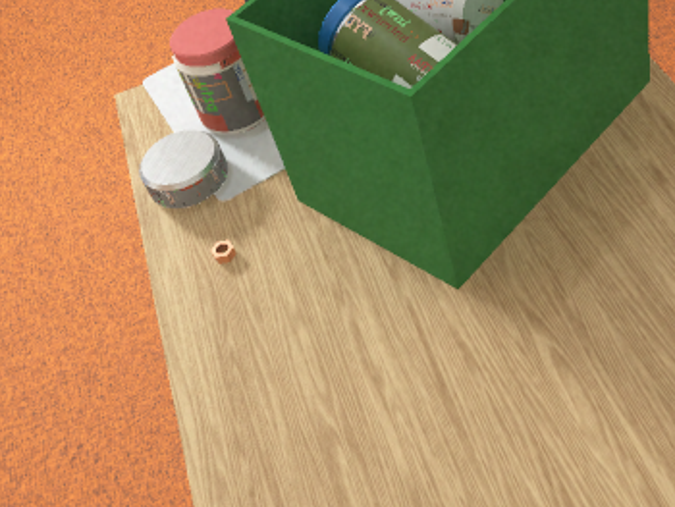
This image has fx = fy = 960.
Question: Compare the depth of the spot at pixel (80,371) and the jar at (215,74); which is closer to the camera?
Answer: the jar at (215,74)

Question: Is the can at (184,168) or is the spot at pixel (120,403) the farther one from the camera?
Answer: the spot at pixel (120,403)

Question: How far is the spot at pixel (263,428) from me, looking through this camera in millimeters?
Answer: 777 millimeters

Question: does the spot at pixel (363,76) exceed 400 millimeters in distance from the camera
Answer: yep

